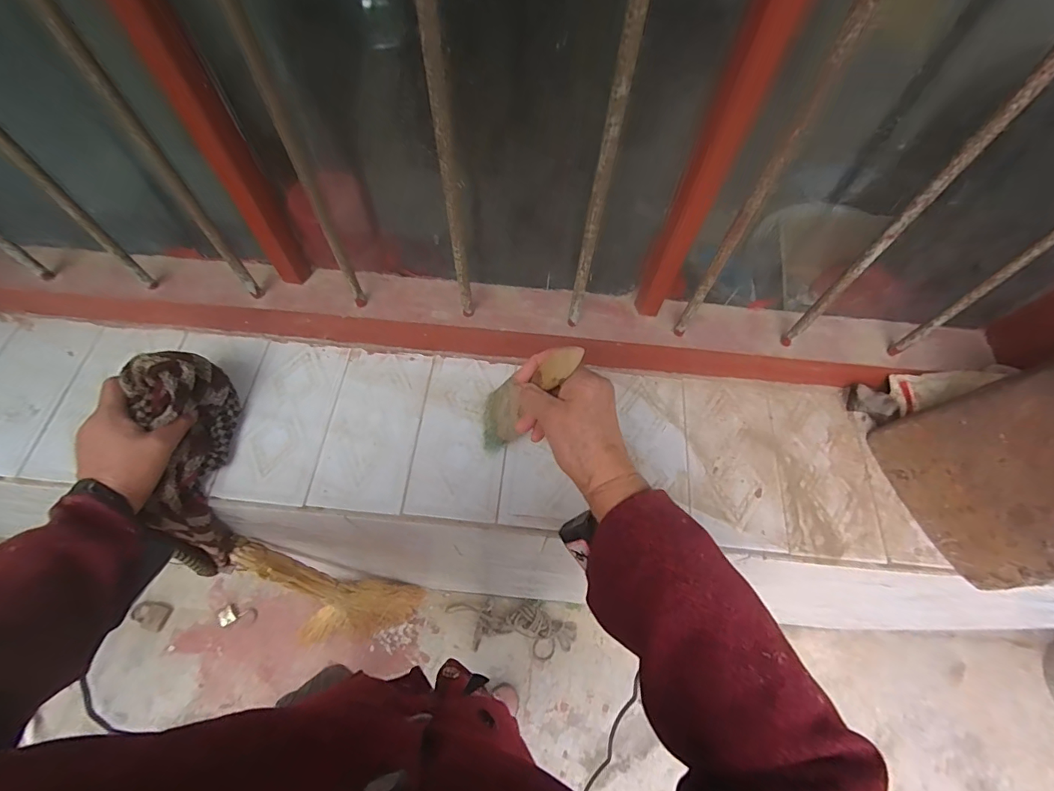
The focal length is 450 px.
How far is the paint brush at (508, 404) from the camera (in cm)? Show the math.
Opposite edges: (578, 346), (487, 450)
Real span across the view: about 12.6 cm
Span in pixels = sqrt((578 - 487)^2 + (450 - 346)^2) = 138 px
Depth = focal length * real span / span in pixels = 450 * 12.6 / 138 = 41.1 cm
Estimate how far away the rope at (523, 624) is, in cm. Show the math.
Opposite edges: (445, 611), (577, 629)
Real span across the view: about 37.2 cm
Span in pixels = sqrt((577 - 445)^2 + (629 - 611)^2) = 133 px
Depth = focal length * real span / span in pixels = 450 * 37.2 / 133 = 125.9 cm
